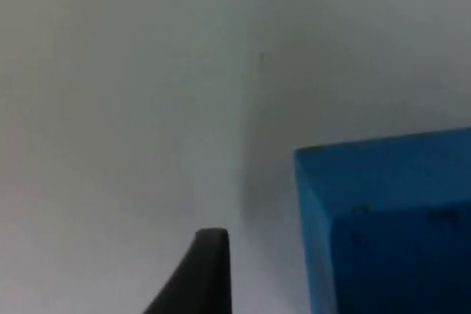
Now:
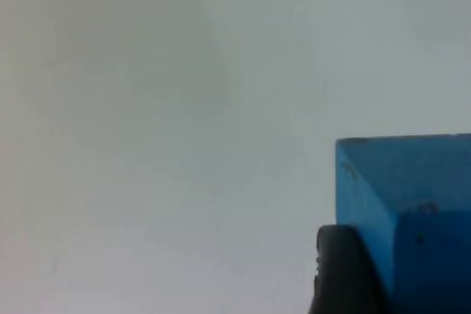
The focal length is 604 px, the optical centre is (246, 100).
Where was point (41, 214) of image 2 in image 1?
out of view
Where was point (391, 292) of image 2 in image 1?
on the gripper
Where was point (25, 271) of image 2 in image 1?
out of view
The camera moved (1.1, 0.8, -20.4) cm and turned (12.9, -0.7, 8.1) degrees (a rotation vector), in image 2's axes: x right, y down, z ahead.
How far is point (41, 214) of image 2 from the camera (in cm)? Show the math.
In image 1: out of view, so can't triangulate
Depth ≈ 33.8 cm
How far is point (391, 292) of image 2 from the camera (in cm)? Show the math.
In image 1: it moves with the camera, so can't triangulate
Depth ≈ 8.5 cm
